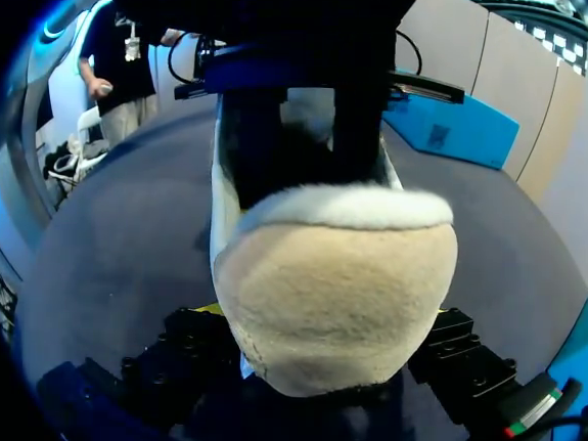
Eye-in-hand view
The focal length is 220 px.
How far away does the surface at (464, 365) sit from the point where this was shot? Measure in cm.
3.9
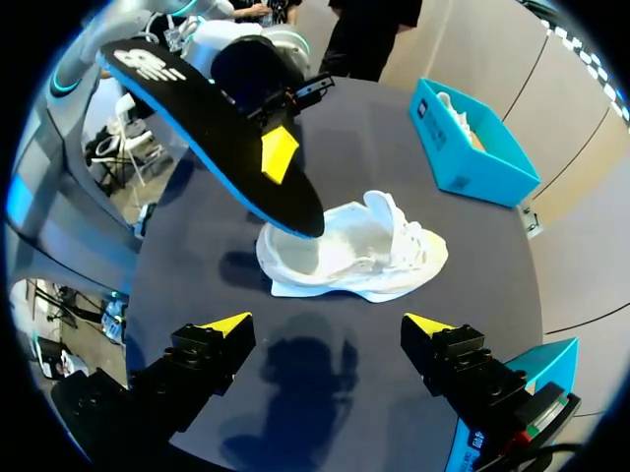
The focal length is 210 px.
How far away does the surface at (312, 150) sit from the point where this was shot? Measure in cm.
43.2
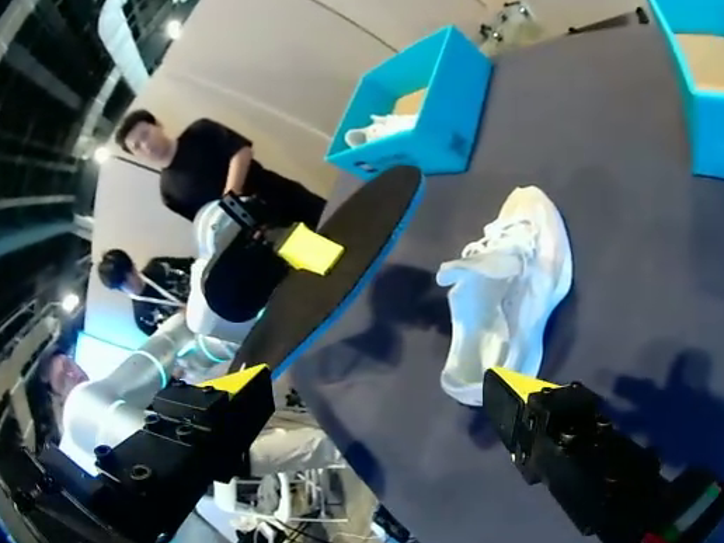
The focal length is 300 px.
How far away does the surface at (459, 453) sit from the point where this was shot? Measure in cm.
35.7
